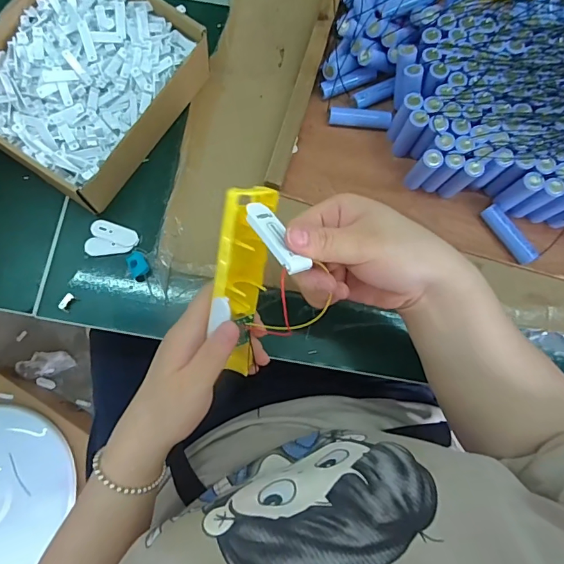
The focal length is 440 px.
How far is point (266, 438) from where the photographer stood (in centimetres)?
43.4

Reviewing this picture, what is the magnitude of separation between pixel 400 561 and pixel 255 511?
0.09 m

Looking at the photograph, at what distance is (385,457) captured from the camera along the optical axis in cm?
30.9

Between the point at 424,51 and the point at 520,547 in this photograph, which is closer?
the point at 520,547

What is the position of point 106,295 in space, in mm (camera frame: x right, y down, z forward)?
(-178, 13, 425)

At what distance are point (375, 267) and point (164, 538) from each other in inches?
9.05

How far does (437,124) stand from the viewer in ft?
1.36

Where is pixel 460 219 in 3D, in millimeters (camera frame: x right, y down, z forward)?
(183, -67, 473)

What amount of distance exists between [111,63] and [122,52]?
0.050 feet

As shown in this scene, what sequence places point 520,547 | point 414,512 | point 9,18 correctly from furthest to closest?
point 9,18
point 414,512
point 520,547

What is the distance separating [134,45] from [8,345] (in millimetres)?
966

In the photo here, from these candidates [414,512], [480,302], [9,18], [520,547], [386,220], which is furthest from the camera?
[9,18]

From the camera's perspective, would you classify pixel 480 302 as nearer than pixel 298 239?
No

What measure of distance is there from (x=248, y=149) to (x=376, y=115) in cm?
14.2

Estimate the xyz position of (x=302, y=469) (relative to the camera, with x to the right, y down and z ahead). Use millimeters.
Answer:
(12, 131, 320)

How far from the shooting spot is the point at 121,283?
427 millimetres

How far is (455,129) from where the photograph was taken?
416mm

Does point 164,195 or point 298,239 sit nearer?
point 298,239

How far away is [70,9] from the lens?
1.335 ft

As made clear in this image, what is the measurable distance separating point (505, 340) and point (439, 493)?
0.426ft

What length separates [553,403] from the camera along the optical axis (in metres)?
0.36

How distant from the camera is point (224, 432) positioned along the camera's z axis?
0.45m

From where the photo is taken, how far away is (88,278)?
0.42 metres
